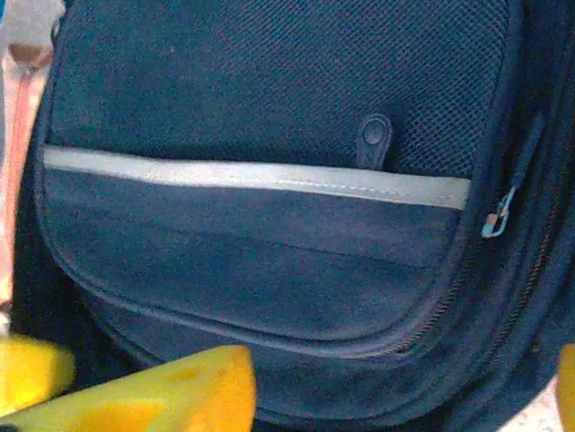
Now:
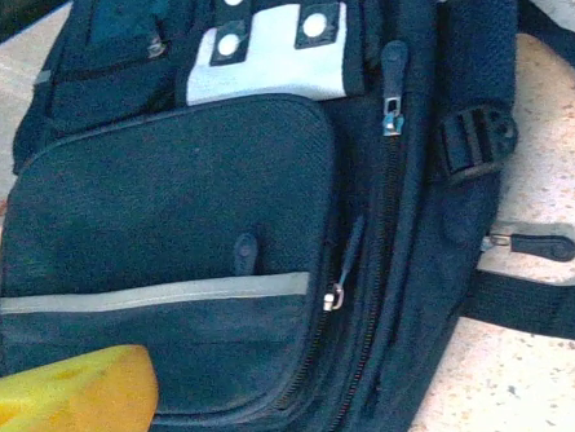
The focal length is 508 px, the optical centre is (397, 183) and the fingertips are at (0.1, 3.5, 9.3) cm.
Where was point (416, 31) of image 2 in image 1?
out of view
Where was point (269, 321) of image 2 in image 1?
[400, 236]
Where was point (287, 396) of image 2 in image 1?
[413, 338]
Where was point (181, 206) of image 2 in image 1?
[285, 65]
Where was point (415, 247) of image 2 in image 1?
out of view
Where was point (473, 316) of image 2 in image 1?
out of view
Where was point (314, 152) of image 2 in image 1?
[488, 17]
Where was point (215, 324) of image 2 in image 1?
[321, 226]
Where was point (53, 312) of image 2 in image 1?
[108, 175]
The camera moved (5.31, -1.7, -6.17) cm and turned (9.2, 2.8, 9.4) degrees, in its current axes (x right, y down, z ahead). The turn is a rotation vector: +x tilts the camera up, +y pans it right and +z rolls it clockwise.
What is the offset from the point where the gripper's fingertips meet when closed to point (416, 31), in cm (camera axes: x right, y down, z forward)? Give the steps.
Match in image 1: out of view, so can't triangulate
Depth by eye ≈ 25.0 cm
Right of the camera = (x − centre x) × depth ÷ focal length = (416 − 397) × 25.0 ÷ 508 = 0.9 cm
Down from the camera = (y − centre y) × depth ÷ focal length = (31 − 183) × 25.0 ÷ 508 = -7.5 cm
From the fingertips = (right, down, depth) − fingertips = (0.9, -7.5, 25.0) − (0.1, 3.5, 9.3) = (0.8, -11.0, 15.7) cm
Would closing now pinch that exact spot? no
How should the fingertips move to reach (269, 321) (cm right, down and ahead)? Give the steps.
Match in image 1: (400, 236)
Lens distortion: small
Corrected for the turn = (400, 236) rotated by (-9.2, -2.8, -9.4) degrees = (391, 321)
Shift in x = 391 − 269 = 122 px
Pixels from centre = 391 − 397 = -6 px
Depth = (focal length × move right − pixels from centre × move ahead) ÷ shift = (508 × 5.31 − (-6) × (-6.17)) ÷ 122 = (2697.48 − 37.02) ÷ 122 = 2660.46 ÷ 122 = 21.8 cm
Right of the camera = (x − centre x) × depth ÷ focal length = (269 − 397) × 21.8 ÷ 508 = -5.5 cm
Down from the camera = (y − centre y) × depth ÷ focal length = (321 − 183) × 21.8 ÷ 508 = 5.9 cm
From the fingertips = (right, down, depth) − fingertips = (-5.5, 5.9, 21.8) − (0.1, 3.5, 9.3) = (-5.6, 2.4, 12.5) cm
Would closing now pinch that exact spot? no
